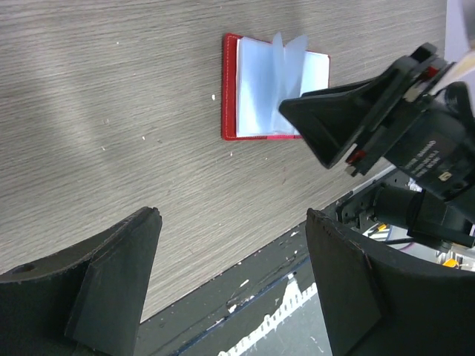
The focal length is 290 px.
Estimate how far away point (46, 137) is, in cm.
21.5
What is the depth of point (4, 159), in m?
0.203
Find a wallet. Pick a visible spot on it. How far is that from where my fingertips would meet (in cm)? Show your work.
Where the fingertips would meet: pixel (231, 215), depth ≈ 14.9 cm
Wallet: pixel (264, 73), depth ≈ 30.9 cm
Ahead = object depth - fingertip depth = 30.9 - 14.9 = 16.0 cm
Right of the fingertips ≈ 3.1 cm
Down from the fingertips ≈ -13.1 cm
Distance = √(ahead² + right² + down²) = √(16.0² + 3.1² + (-13.1)²) = 20.9 cm
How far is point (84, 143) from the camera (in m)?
0.230
